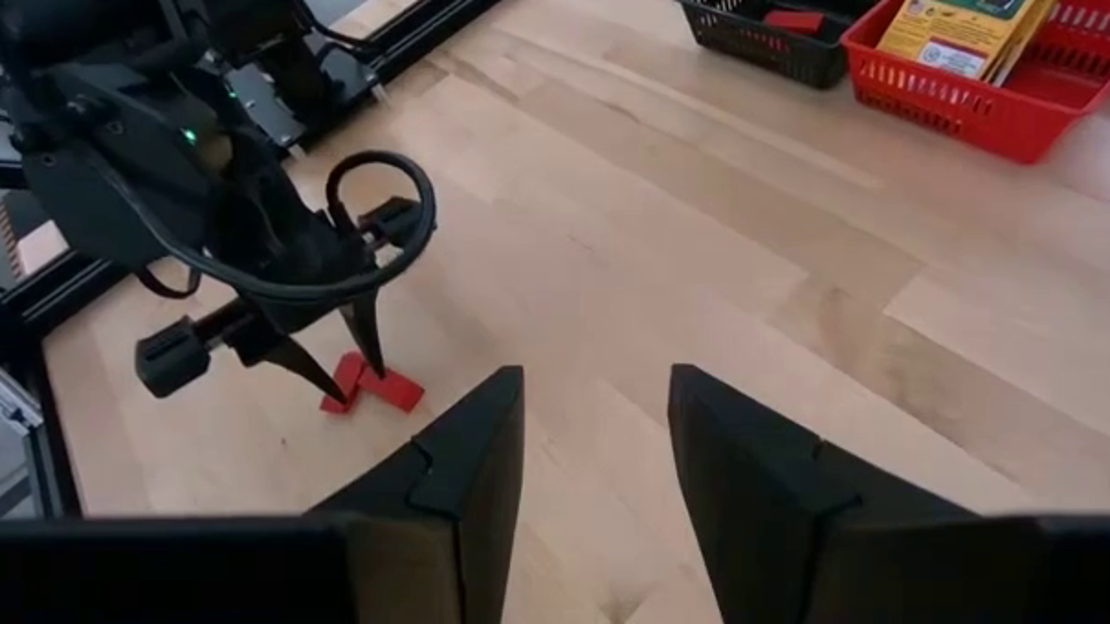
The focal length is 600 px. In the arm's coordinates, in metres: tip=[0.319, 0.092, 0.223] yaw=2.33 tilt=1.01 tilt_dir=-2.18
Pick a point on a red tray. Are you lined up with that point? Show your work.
Red tray: at (1013, 118)
Going straight down, the gripper lands at: (711, 595)
Gap right in the picture ≈ 0.225 m
Gap up in the picture ≈ 0.253 m
Picture right, in the arm's axes = (cos(yaw), sin(yaw)) = (cos(2.33), sin(2.33)) = (-0.688, 0.725)
Picture up, in the arm's axes = (-sin(yaw), cos(yaw)) = (-0.725, -0.688)
Move = gap right × picture right + gap up × picture up = 0.225 × (-0.688, 0.725) + 0.253 × (-0.725, -0.688) = (-0.338, -0.011) m
Target = tip + move = (0.319, 0.092) + (-0.338, -0.011) = (-0.019, 0.081) m
Distance to move = √((-0.338)² + (-0.011)²) = 0.338 m
Lined up (within 0.02 m)? 0.338 ≥ 0.02, so no
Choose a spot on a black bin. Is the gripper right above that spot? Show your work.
Black bin: at (793, 57)
Going straight down, the gripper lands at: (711, 595)
Gap right in the picture ≈ 0.122 m
Gap up in the picture ≈ 0.372 m
Picture right, in the arm's axes = (cos(yaw), sin(yaw)) = (cos(2.33), sin(2.33)) = (-0.688, 0.725)
Picture up, in the arm's axes = (-sin(yaw), cos(yaw)) = (-0.725, -0.688)
Move = gap right × picture right + gap up × picture up = 0.122 × (-0.688, 0.725) + 0.372 × (-0.725, -0.688) = (-0.354, -0.167) m
Target = tip + move = (0.319, 0.092) + (-0.354, -0.167) = (-0.035, -0.075) m
Distance to move = √((-0.354)² + (-0.167)²) = 0.391 m
Lined up (within 0.02 m)? 0.391 ≥ 0.02, so no
